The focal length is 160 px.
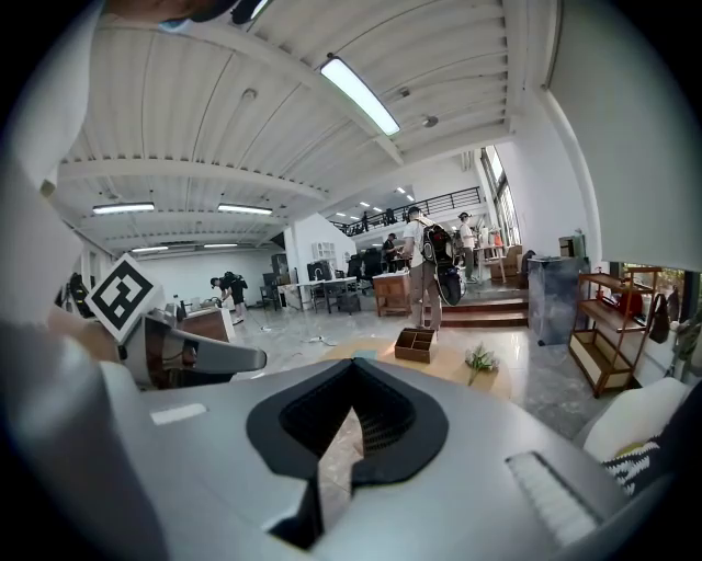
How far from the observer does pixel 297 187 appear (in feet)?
9.544

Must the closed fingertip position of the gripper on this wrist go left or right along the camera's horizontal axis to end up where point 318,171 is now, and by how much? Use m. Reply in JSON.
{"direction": "left", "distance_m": 0.638}

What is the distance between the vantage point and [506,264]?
257.2 centimetres

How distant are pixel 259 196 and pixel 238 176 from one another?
992 millimetres

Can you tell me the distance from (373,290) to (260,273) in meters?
3.708

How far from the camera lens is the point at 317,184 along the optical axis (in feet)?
10.115

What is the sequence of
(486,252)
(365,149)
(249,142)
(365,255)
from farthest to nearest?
(365,255) > (486,252) > (365,149) > (249,142)

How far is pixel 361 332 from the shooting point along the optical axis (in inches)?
93.38

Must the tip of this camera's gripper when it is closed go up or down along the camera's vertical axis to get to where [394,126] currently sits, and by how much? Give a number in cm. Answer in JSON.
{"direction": "up", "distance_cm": 174.2}

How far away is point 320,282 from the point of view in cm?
384.7

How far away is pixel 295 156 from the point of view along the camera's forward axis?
211.4 centimetres

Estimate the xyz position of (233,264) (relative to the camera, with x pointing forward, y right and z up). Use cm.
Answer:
(455.8, -387.3, 39.1)

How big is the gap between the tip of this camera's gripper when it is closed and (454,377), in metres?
0.722

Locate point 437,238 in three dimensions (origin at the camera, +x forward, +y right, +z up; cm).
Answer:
(151.6, 81.6, 38.3)

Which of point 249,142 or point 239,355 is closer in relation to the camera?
point 239,355

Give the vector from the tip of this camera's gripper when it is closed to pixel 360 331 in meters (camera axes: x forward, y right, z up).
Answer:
(2.295, 0.091, -0.767)

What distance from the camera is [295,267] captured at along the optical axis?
4.836 metres

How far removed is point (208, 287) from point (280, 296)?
2.374 metres

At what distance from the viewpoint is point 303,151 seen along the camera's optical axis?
6.734 ft

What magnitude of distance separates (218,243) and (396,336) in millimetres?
5615

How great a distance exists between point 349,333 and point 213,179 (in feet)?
11.178

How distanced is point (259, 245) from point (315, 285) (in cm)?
260.4

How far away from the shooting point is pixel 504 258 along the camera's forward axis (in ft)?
8.464

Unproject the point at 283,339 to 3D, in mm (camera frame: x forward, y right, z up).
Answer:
(2464, -1155, -1013)

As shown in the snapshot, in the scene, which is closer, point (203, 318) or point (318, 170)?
point (203, 318)

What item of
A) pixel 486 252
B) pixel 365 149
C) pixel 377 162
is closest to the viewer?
pixel 365 149

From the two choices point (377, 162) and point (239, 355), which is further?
point (377, 162)
